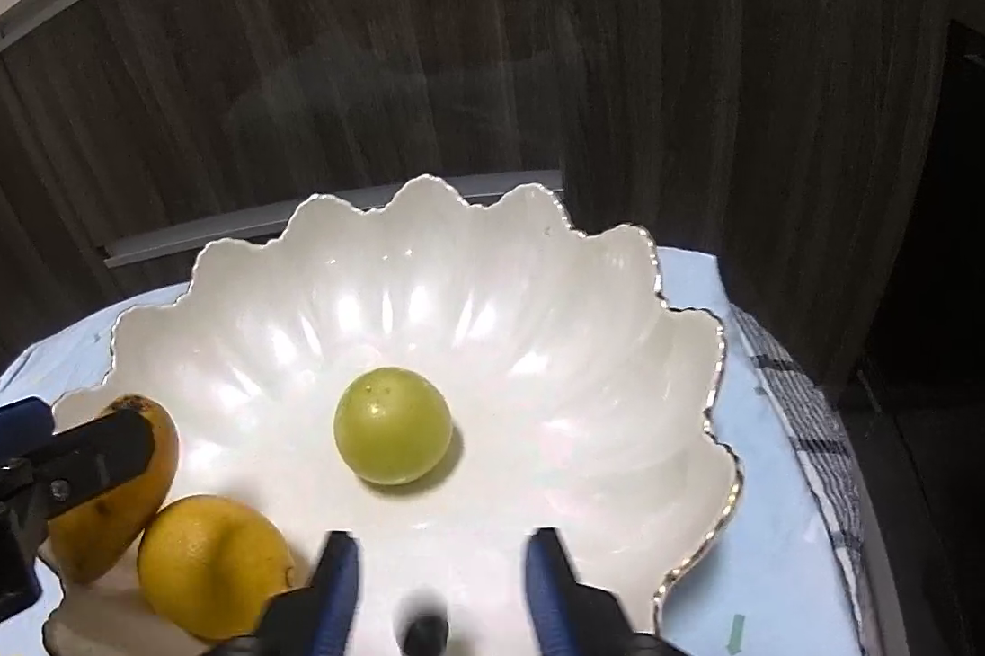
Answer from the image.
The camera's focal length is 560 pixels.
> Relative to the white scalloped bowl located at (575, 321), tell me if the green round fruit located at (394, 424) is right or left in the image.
left
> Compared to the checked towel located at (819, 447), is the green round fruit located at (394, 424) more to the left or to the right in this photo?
left
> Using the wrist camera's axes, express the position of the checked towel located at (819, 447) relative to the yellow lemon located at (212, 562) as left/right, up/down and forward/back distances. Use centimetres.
25.1 cm right, then 3.3 cm up, then 4.4 cm forward
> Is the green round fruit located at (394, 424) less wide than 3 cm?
no
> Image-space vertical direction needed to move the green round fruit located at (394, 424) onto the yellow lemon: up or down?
down
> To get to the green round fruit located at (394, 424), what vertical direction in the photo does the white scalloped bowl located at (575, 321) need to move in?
down
